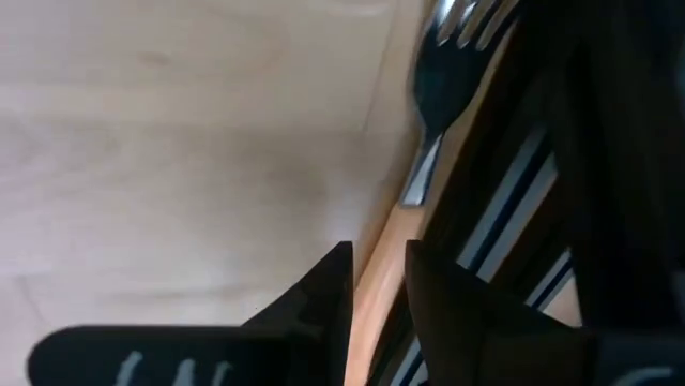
In the real scene, the fork at x=428, y=161 and the spot at x=440, y=280 are separated by 4.3 centimetres, point to point.
In the real scene, the spot at x=401, y=32 and the spot at x=450, y=132 are separated by 3.4 centimetres, point to point.
In the real scene, the spot at x=400, y=103 and the spot at x=35, y=198 are separated by 9.4 centimetres, point to point.
In the real scene, the spot at x=493, y=173 and the spot at x=54, y=263 are separated by 12.7 centimetres, point to point.
